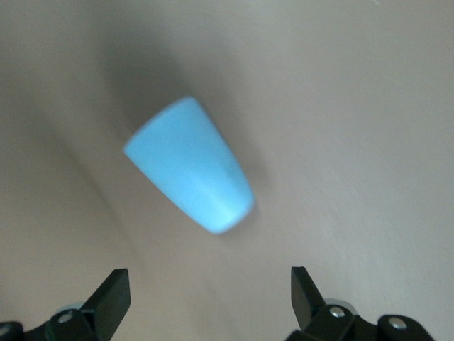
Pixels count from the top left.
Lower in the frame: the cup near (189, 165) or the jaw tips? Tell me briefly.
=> In the frame, the jaw tips appear lower than the cup near (189, 165).
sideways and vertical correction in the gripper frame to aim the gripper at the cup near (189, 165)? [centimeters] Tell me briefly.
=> It's 1.8cm left and 5.9cm up in the gripper's frame.
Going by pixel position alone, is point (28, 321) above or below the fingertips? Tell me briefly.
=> In the image, point (28, 321) is below the fingertips.
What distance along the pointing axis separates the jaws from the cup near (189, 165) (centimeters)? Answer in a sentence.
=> Moving straight along its axis, the tool tip reaches the level of the cup near (189, 165) after 5.3cm.
